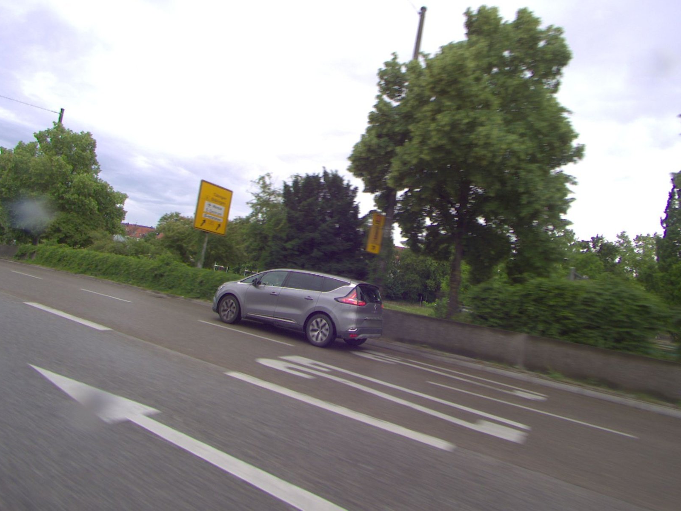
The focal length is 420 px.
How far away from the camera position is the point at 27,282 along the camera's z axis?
1302 cm

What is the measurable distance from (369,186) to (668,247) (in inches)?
1400

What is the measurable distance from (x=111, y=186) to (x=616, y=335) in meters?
31.1

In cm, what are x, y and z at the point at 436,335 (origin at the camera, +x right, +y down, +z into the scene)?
(260, 211, 1143)

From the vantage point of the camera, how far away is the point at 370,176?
14.7 metres

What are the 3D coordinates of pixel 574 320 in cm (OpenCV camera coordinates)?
(584, 158, 1048)

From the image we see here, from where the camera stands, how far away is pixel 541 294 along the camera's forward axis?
10.7m

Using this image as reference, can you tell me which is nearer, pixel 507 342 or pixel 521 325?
pixel 507 342

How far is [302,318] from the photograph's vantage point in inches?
382

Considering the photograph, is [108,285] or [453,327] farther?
[108,285]

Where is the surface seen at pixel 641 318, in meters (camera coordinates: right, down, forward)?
(6.89, 1.38, 9.61)

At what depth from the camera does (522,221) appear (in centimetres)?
1329

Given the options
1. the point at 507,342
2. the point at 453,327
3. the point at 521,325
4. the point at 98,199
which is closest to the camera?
the point at 507,342

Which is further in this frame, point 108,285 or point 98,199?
point 98,199

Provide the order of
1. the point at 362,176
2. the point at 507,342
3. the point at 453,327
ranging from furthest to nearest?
the point at 362,176 > the point at 453,327 > the point at 507,342

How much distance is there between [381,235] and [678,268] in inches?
1363

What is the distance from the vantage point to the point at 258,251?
1823 centimetres

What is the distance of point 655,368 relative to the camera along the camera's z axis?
902cm

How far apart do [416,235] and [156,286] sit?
10.9 meters

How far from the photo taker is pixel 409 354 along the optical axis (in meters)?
10.9

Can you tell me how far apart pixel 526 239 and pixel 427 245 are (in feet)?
16.9

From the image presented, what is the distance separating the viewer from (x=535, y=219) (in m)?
12.2

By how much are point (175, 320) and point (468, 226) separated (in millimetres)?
10020
